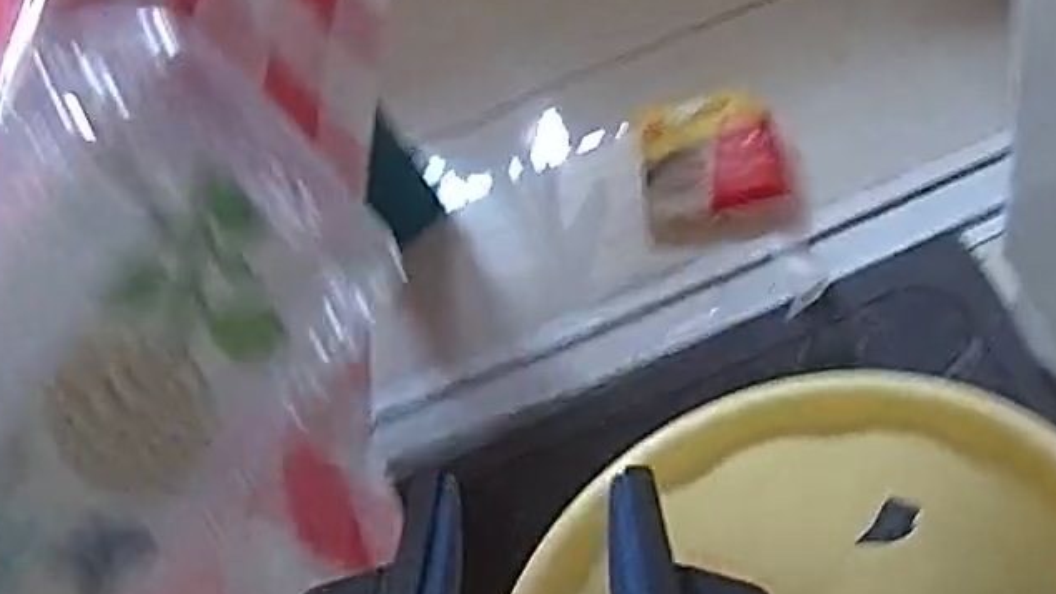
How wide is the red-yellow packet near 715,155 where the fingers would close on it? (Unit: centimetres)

Something like 10.4 centimetres.

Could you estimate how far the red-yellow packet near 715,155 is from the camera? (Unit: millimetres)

It's roughly 709 millimetres from the lens.

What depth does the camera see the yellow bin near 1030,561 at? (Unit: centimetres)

Depth: 32.8 centimetres.

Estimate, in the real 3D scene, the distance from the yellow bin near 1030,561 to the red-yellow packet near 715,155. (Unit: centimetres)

Roughly 42.4 centimetres.

